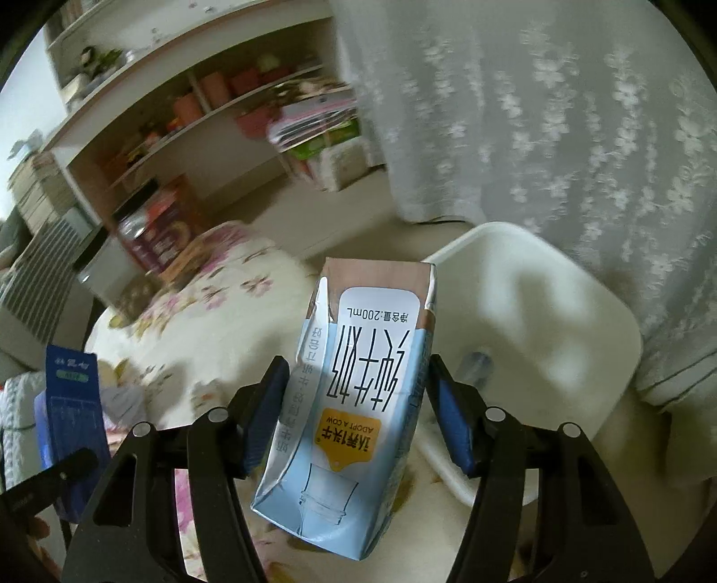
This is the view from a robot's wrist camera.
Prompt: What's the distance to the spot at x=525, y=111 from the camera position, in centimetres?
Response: About 25.7 centimetres from the camera.

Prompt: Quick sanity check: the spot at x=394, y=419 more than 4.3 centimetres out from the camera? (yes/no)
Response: yes

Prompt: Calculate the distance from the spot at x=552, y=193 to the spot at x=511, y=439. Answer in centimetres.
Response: The distance is about 39.7 centimetres.

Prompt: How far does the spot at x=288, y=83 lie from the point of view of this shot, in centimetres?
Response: The camera is 71.2 centimetres from the spot at x=288, y=83.

